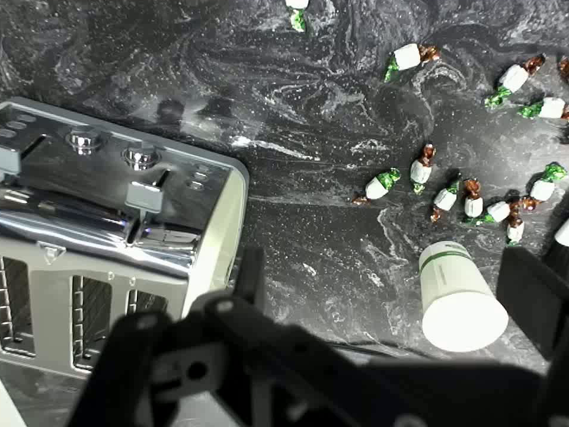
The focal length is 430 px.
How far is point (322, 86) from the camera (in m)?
0.449
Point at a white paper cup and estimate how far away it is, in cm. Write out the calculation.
Position in the image: (448, 284)
Endpoints: (420, 254), (481, 348)
Apparent span = √((481 - 420)² + (348 - 254)²) = 112 px
True span ≈ 12.5 cm
Distance from the camera = focal length × true span / apparent span = 430 × 12.5 / 112 = 48.0 cm
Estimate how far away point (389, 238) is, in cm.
54.6
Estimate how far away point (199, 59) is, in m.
0.443
